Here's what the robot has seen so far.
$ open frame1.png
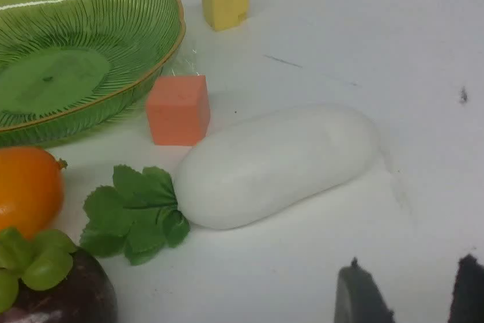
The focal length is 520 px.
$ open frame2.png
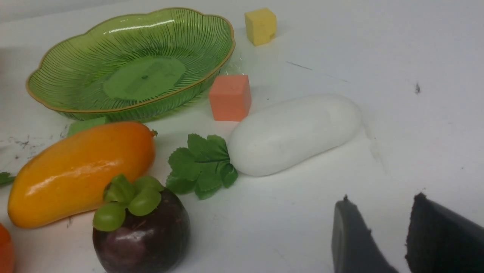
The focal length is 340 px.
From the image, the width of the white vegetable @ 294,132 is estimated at 0.05 m.
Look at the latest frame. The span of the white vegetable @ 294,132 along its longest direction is 0.12 m.
